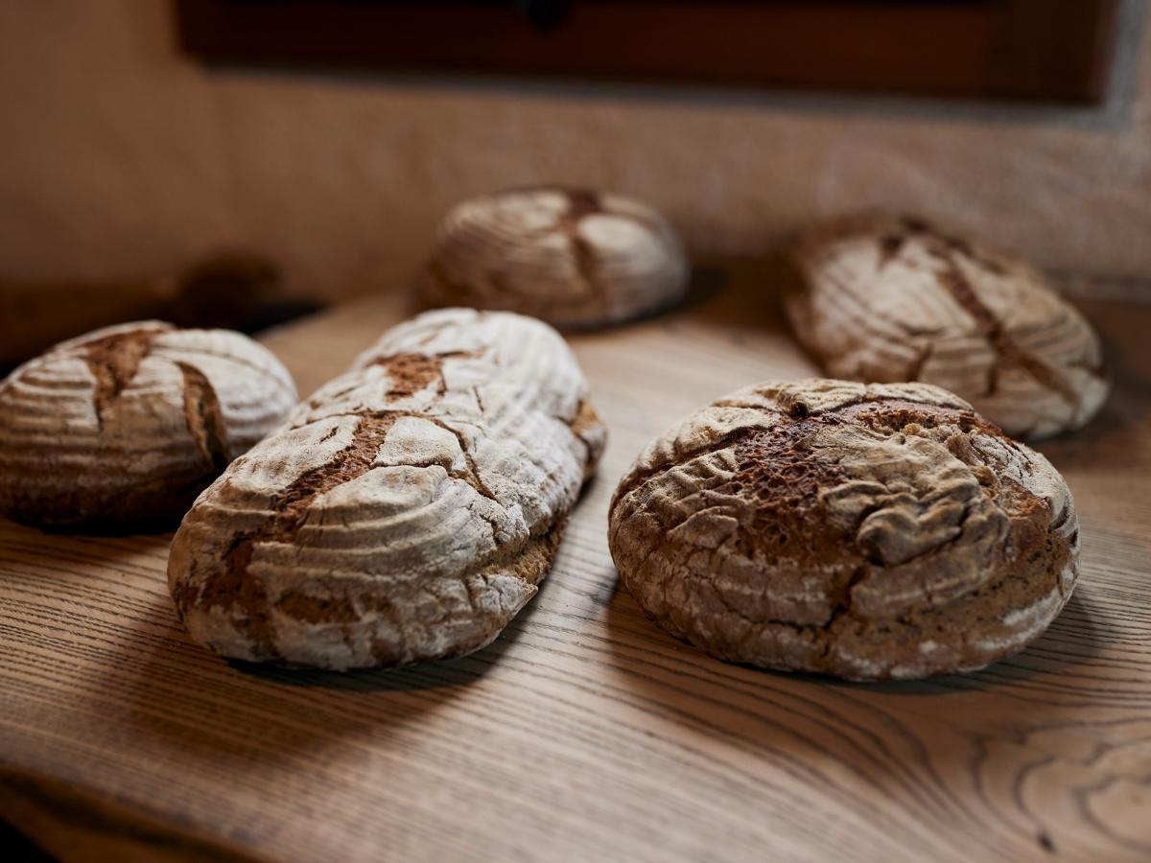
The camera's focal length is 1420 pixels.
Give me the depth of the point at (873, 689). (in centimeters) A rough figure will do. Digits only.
66

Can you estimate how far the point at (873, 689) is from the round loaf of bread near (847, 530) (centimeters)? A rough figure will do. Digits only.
7

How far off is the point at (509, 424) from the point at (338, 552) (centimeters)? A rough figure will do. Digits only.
14

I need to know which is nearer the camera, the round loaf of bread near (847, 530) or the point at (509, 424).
round loaf of bread near (847, 530)

